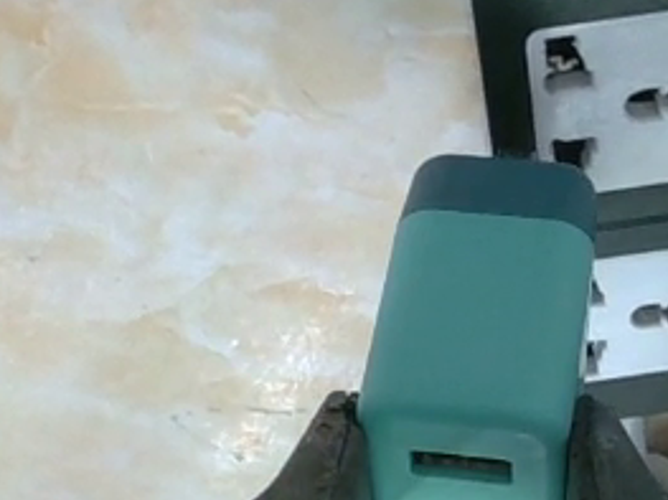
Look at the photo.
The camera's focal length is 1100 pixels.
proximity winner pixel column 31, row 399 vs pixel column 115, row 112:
pixel column 115, row 112
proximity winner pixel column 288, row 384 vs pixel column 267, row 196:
pixel column 267, row 196
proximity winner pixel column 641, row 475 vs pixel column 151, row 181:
pixel column 641, row 475
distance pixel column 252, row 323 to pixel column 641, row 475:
15.2 centimeters
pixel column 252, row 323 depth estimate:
25.0 centimeters
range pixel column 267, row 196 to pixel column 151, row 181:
2.3 centimeters
